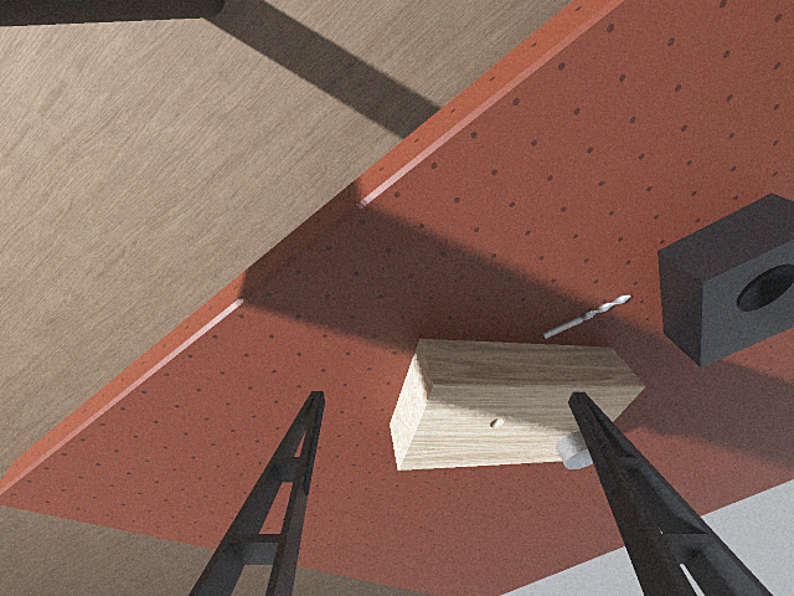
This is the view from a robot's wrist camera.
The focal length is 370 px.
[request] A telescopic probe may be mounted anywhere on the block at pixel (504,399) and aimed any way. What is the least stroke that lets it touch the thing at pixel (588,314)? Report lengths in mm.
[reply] 7
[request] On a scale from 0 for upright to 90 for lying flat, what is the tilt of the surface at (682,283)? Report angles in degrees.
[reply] 0
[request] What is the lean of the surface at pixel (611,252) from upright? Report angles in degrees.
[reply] 90
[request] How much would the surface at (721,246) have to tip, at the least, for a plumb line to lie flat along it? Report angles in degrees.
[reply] 0
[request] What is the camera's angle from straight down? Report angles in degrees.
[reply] 39
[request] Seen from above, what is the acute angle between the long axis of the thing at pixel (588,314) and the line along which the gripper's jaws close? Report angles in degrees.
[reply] 28
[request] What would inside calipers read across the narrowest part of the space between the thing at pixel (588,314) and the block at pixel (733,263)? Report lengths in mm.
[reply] 19
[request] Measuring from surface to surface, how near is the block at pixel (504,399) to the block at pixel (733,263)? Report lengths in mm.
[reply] 34
